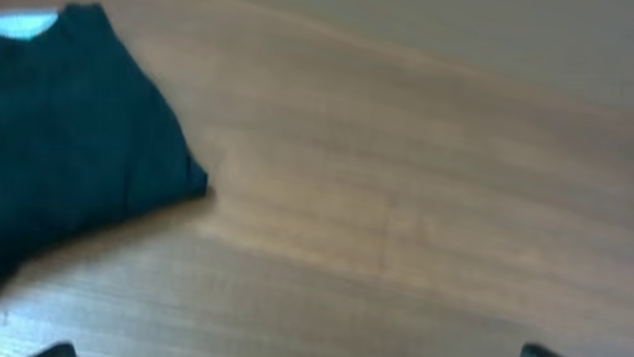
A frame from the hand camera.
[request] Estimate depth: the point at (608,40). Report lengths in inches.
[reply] 22.8 inches
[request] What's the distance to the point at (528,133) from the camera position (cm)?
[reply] 55.9 centimeters
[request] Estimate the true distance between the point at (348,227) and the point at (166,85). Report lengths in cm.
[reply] 23.9 centimeters
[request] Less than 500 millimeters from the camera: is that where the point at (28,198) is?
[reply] Yes
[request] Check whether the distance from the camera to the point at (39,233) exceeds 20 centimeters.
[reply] Yes
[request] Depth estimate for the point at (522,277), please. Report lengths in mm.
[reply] 409 millimeters
